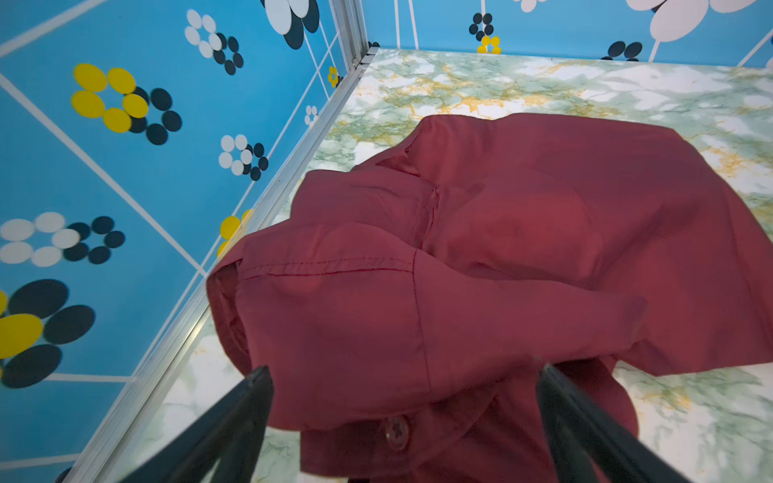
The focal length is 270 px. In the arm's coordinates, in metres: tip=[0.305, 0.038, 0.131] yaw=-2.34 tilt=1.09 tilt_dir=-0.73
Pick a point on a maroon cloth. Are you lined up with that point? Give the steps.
Maroon cloth: pixel (527, 240)
Where the gripper would land if it went straight down: (413, 407)
Gap right in the picture ≈ 0.079 m
Gap up in the picture ≈ 0.078 m
Picture right, in the arm's axes = (cos(yaw), sin(yaw)) = (cos(-2.34), sin(-2.34)) = (-0.696, -0.718)
Picture up, in the arm's axes = (-sin(yaw), cos(yaw)) = (0.718, -0.696)
Move = gap right * picture right + gap up * picture up = 0.079 * (-0.696, -0.718) + 0.078 * (0.718, -0.696) = (0.001, -0.111) m
New position = tip + move = (0.305, 0.038) + (0.001, -0.111) = (0.306, -0.073) m
Distance to move = sqrt(0.001^2 + (-0.111)^2) = 0.111 m
Lined up (within 0.02 m)? 0.111 >= 0.02, so no
